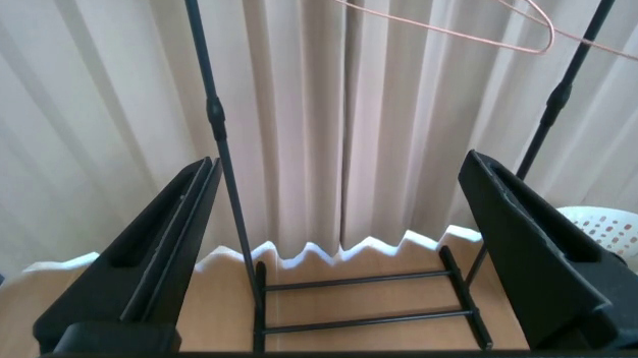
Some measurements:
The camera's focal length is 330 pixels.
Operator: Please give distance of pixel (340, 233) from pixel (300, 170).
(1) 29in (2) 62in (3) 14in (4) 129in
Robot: 3
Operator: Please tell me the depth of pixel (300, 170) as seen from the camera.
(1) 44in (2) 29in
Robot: 1
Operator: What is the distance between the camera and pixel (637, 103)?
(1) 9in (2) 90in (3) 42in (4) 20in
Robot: 3
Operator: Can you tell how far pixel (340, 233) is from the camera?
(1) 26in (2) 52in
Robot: 2
